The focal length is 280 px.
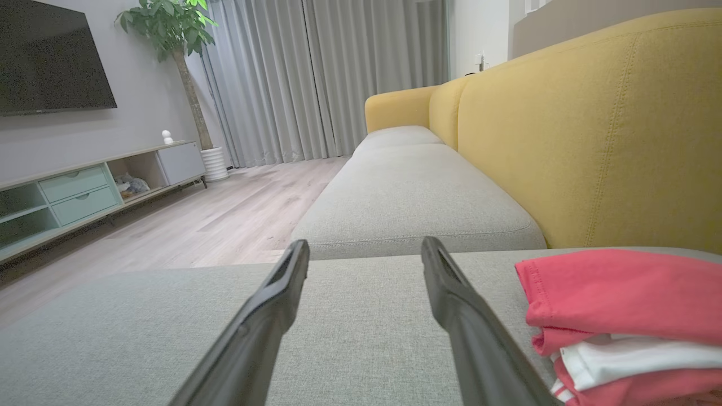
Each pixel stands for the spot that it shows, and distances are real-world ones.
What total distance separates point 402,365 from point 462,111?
1.36m

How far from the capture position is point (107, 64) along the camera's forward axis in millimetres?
2199

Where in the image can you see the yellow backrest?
(592,129)

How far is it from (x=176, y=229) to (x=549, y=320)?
2124 millimetres

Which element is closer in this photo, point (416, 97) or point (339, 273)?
point (339, 273)

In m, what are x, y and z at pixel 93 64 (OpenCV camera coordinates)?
(-2.054, -1.241, 2.024)

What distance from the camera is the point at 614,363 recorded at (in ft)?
0.56

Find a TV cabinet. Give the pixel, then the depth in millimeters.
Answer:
(85, 186), 1725 millimeters

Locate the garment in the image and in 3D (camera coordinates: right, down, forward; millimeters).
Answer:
(626,316), at (178, 61, 181)

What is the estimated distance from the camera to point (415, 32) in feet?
10.02

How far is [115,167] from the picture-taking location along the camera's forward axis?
222.1cm

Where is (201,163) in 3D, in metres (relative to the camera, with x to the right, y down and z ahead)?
(-1.606, -0.629, 2.783)

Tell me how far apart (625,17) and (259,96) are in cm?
358.1

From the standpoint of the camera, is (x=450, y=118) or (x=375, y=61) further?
(x=375, y=61)

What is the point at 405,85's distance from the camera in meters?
3.27

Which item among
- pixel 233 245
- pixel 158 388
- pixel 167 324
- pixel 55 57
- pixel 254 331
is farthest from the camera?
pixel 55 57

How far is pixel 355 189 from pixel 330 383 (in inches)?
24.75

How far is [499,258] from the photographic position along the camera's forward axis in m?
0.39

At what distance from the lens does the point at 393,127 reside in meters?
2.65

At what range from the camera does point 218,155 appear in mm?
3094
